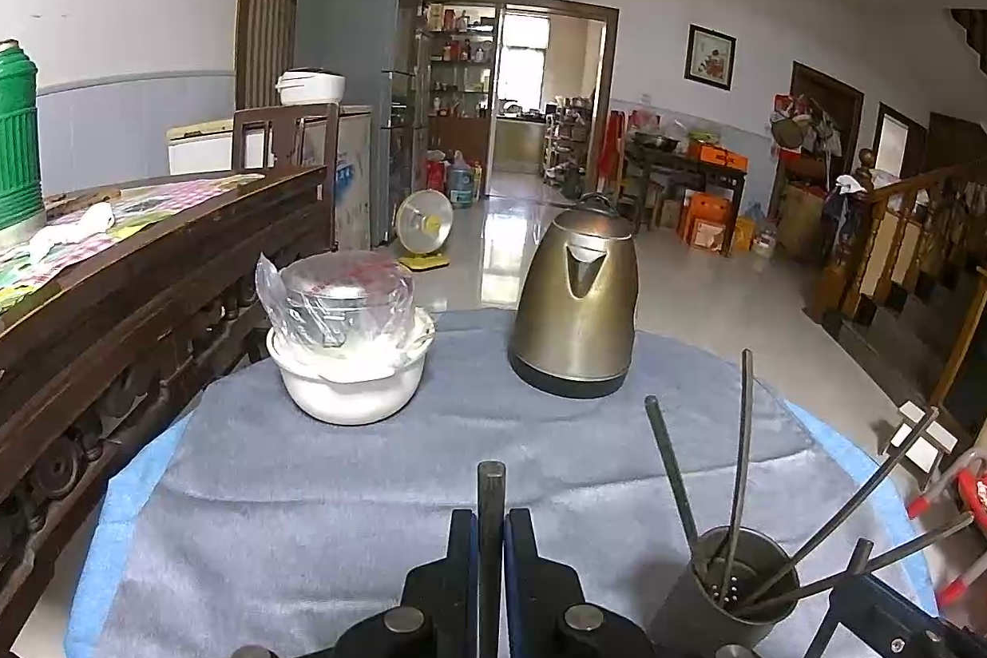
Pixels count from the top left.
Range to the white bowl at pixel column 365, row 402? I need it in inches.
Roughly 19.2 in.

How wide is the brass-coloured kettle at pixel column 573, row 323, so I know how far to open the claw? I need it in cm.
I'd put it at 13.6 cm.

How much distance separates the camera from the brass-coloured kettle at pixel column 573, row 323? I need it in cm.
54.7 cm or so.

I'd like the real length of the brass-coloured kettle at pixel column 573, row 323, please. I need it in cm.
It measures roughly 22.3 cm.

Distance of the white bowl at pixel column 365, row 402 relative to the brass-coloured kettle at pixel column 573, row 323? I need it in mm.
247 mm or so.

